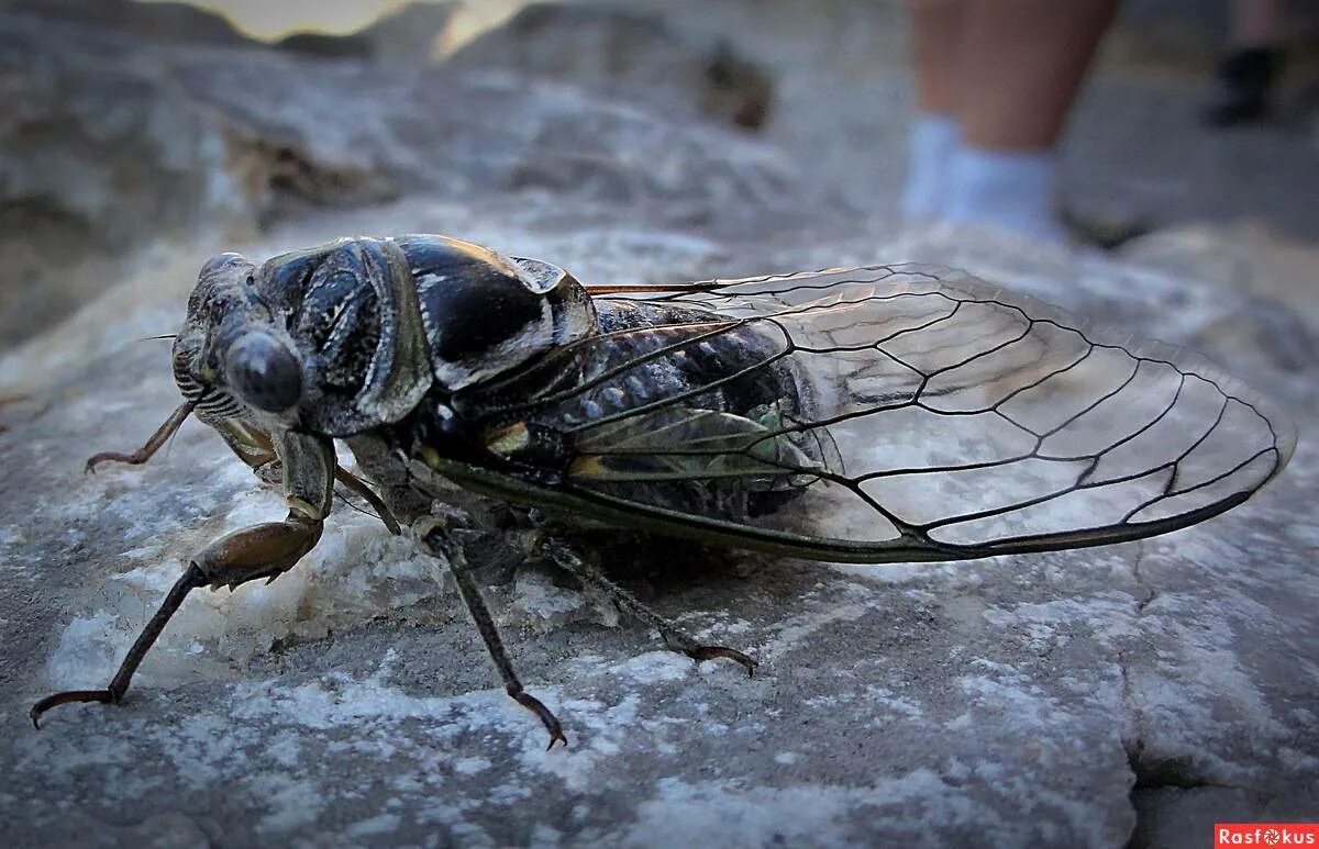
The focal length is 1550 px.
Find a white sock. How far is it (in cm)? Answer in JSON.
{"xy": [1005, 191], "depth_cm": 124.6}
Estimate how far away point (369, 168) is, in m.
0.94
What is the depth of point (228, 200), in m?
0.87
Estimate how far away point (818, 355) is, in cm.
56.5
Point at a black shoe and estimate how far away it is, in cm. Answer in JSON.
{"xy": [1242, 87], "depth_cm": 186.2}
